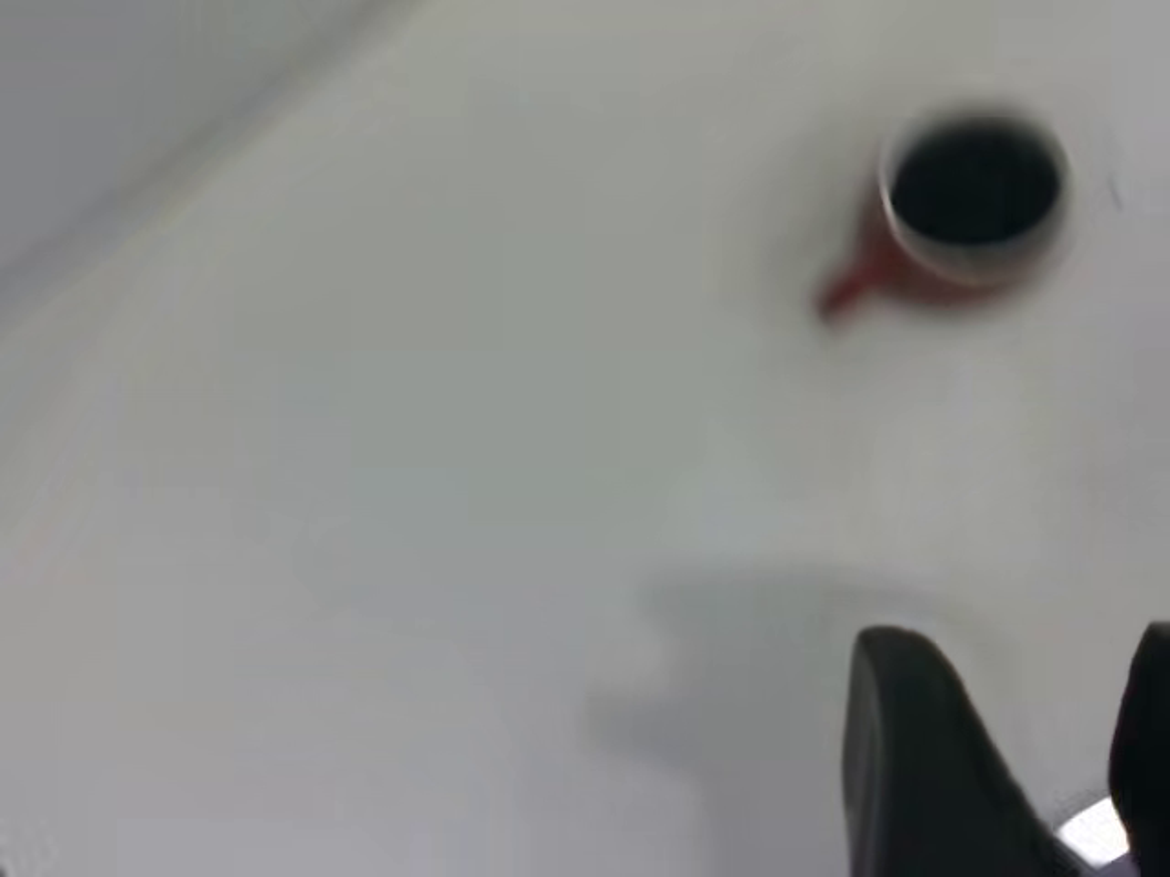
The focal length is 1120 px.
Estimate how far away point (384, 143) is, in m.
0.638
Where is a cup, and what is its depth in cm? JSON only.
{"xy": [964, 214], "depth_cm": 51.6}
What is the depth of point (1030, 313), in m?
0.556
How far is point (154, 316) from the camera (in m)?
0.654
